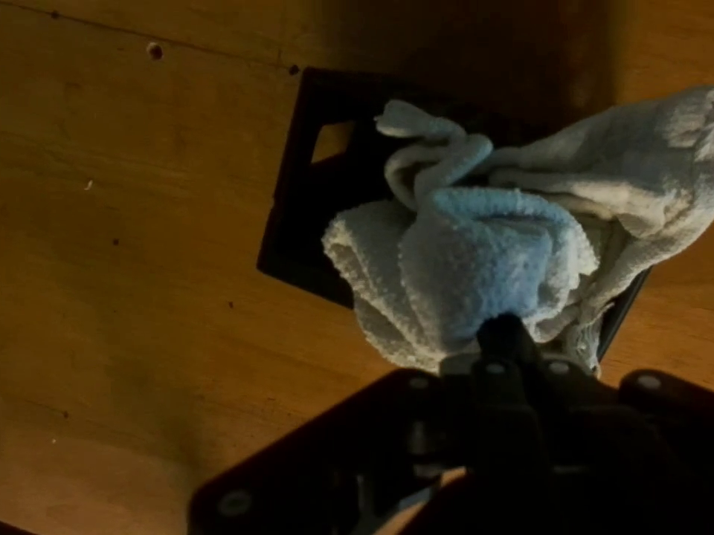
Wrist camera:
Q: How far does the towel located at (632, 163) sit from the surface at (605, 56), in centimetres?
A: Approximately 14.0 centimetres
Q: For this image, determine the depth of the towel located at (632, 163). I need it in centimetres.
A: Approximately 16.6 centimetres
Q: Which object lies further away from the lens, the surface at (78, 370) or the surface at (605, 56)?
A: The surface at (78, 370)
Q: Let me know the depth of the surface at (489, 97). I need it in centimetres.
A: Approximately 29.8 centimetres
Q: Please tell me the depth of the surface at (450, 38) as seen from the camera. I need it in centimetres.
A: Approximately 29.4 centimetres
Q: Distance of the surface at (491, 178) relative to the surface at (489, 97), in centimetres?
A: Approximately 13.6 centimetres
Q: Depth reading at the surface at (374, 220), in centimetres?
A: Approximately 18.3 centimetres
